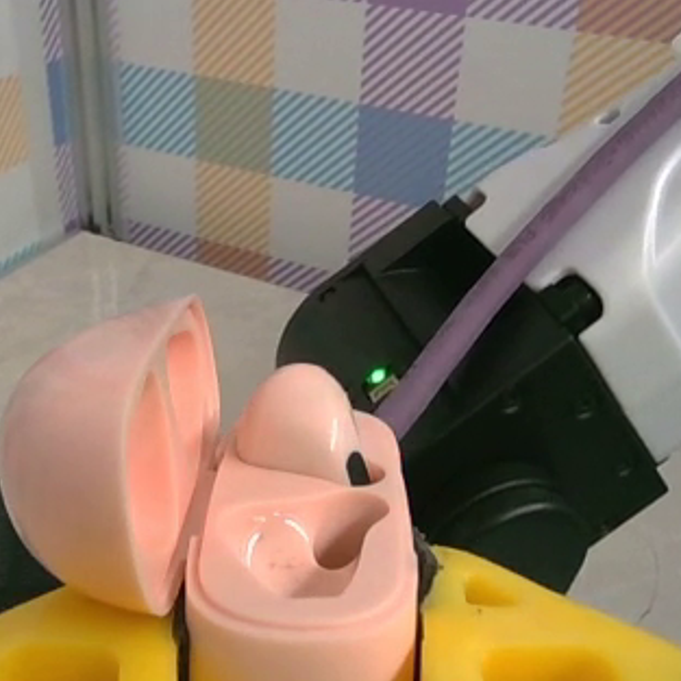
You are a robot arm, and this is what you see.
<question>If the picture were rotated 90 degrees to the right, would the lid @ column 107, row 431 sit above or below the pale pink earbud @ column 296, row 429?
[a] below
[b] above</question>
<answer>b</answer>
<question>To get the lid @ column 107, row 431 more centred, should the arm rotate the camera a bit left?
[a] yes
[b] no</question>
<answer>a</answer>
